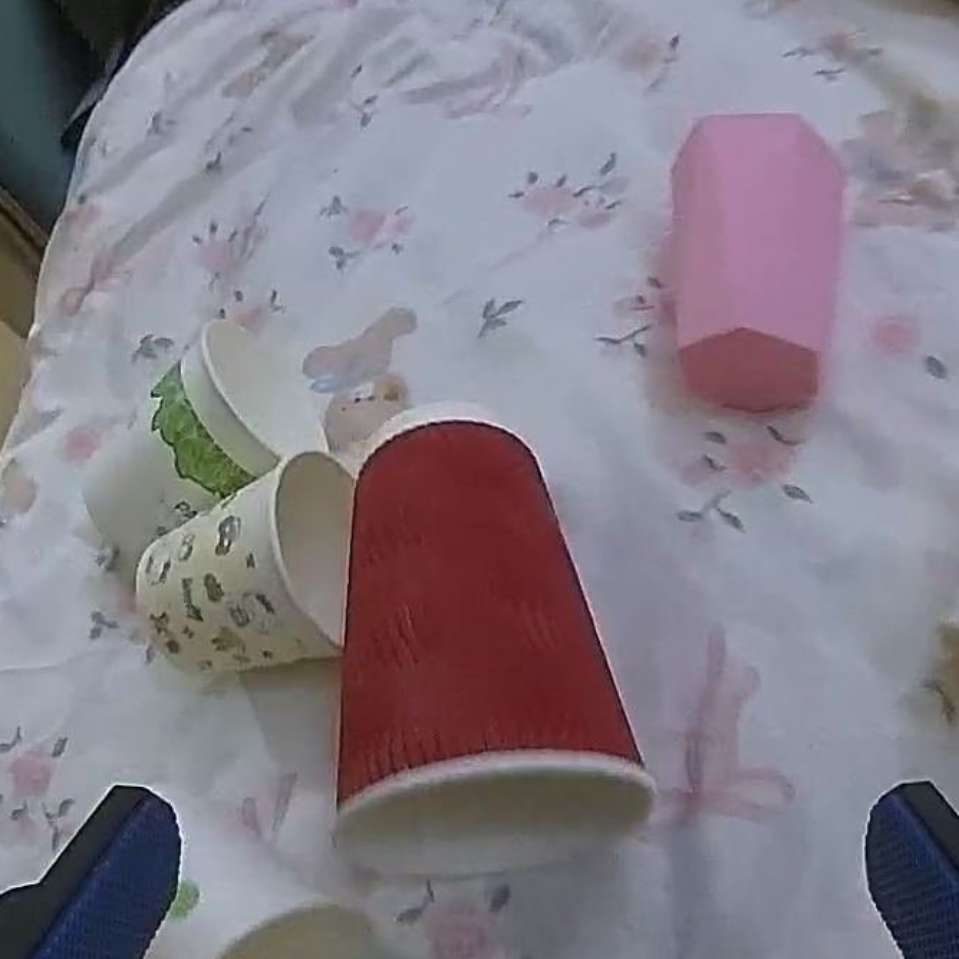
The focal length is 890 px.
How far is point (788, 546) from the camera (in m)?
0.276
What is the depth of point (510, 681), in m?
0.212
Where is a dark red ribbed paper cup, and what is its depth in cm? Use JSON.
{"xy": [488, 748], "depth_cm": 19.7}
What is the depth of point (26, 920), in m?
0.077
